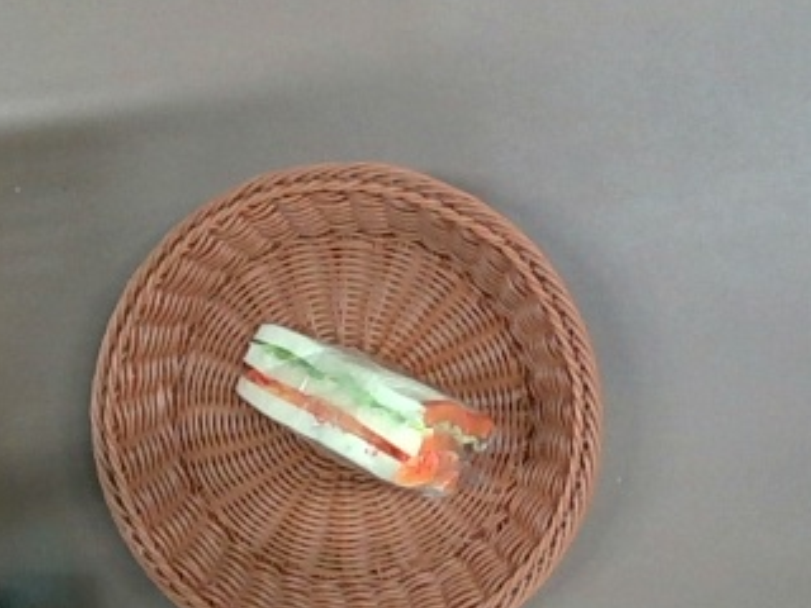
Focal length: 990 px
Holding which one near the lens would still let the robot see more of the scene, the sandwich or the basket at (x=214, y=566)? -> the sandwich
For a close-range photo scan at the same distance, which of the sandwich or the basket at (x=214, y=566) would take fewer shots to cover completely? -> the sandwich
